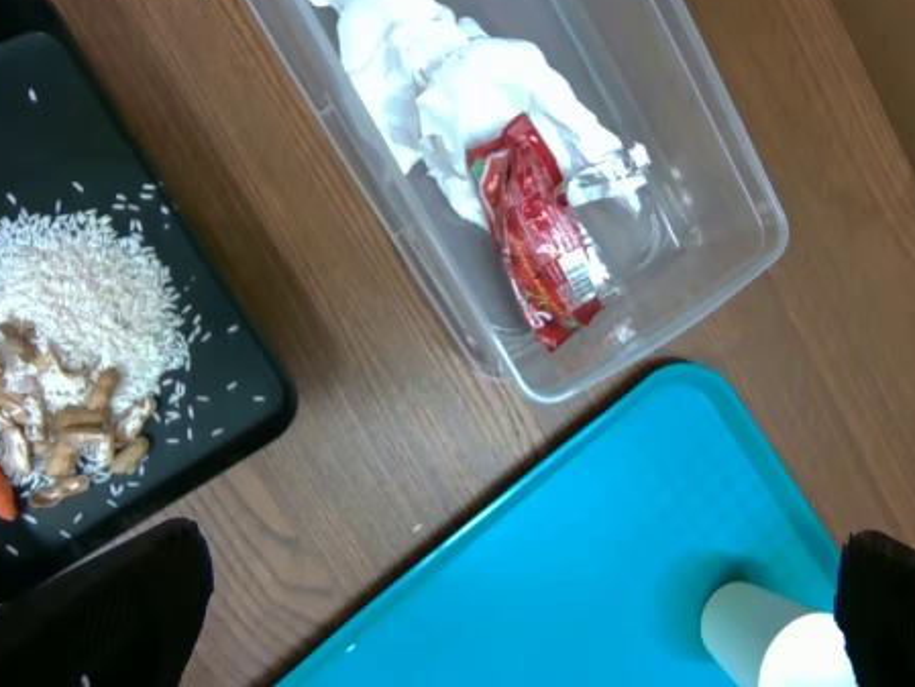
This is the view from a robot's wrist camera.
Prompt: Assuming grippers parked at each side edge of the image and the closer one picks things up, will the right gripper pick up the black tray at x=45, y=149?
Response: no

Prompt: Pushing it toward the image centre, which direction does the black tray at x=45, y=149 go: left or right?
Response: right

